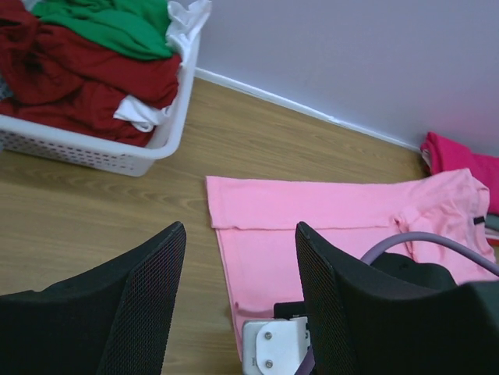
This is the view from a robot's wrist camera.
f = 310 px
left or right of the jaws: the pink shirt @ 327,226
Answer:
right
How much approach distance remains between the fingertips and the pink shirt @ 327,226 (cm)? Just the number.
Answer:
22.1
